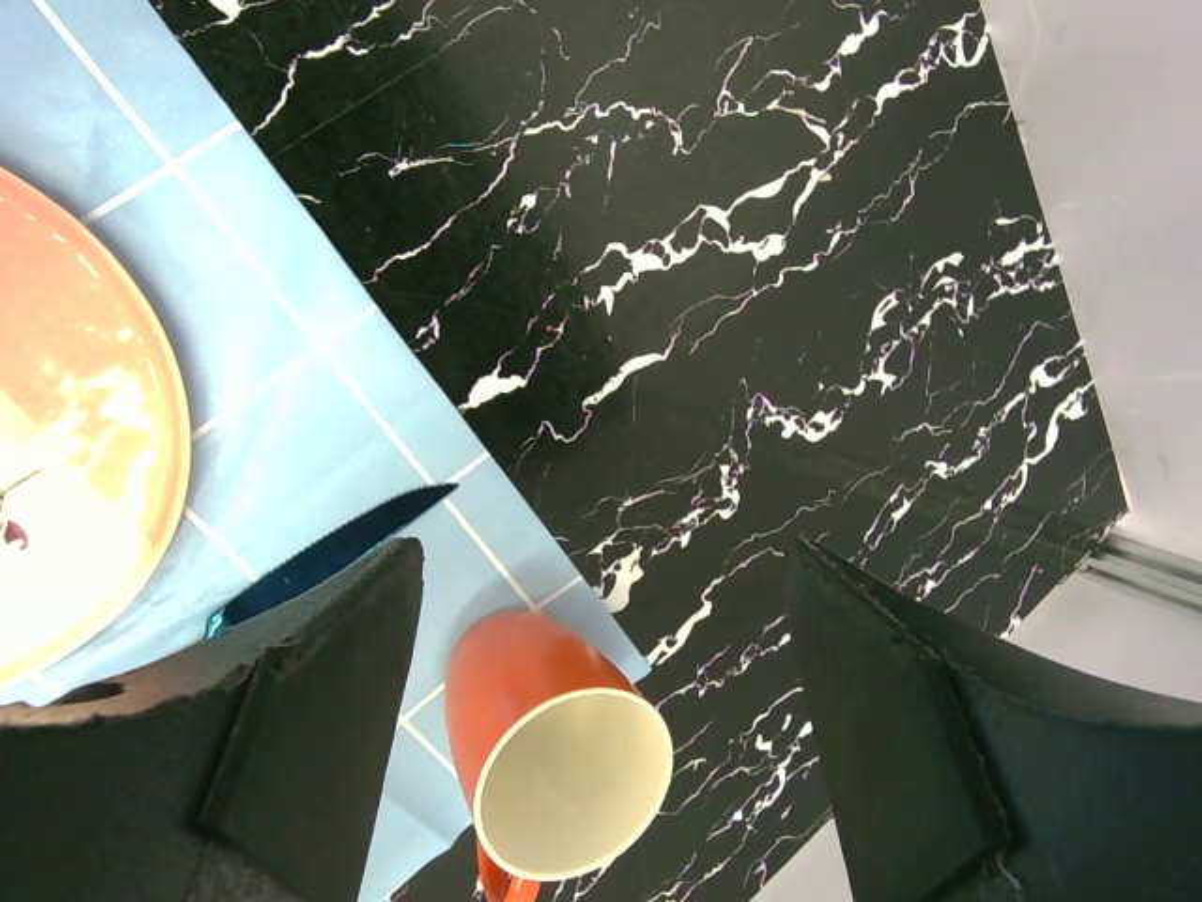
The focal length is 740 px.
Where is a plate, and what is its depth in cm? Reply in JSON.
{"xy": [94, 404], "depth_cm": 26.9}
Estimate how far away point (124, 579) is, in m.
0.29
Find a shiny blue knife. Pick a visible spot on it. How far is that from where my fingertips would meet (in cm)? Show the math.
Where the fingertips would meet: at (599, 555), depth ~ 14.9 cm
Shiny blue knife: at (357, 536), depth ~ 32.7 cm
Ahead = object depth - fingertip depth = 32.7 - 14.9 = 17.8 cm
Right of the fingertips ~ -11.0 cm
Down from the fingertips ~ 1.5 cm
Total distance = sqrt(ahead**2 + right**2 + down**2) = sqrt(17.8**2 + (-11.0)**2 + 1.5**2) = 21.0 cm
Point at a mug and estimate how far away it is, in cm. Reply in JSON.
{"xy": [560, 752], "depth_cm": 33.1}
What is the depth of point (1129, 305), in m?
0.45
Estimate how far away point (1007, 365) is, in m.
0.47
